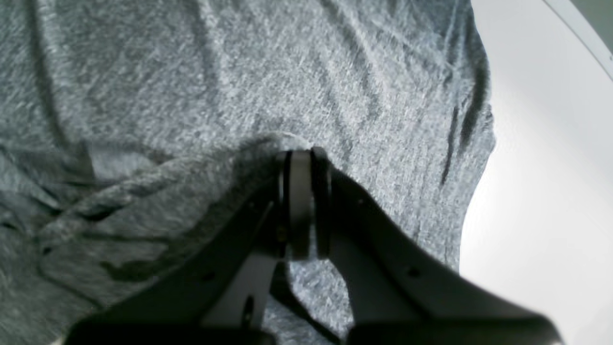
### Find how much deeper the spot at (595, 238) is than the spot at (114, 274) in this image.
That's about 14.9 centimetres.

### The spot at (301, 202) is it farther from camera than the spot at (61, 198)?
No.

### What is the depth value of the spot at (93, 29)?
15.8 centimetres.

### Depth reading at the spot at (312, 109)?
Roughly 19.4 centimetres.

### distance camera the spot at (12, 53)
Roughly 14.3 centimetres.

### For the log: distance between the spot at (12, 53) and the spot at (312, 109)?
It's about 17.7 centimetres.

### What's the distance between the spot at (61, 198) and the spot at (114, 274)?
~5.3 centimetres

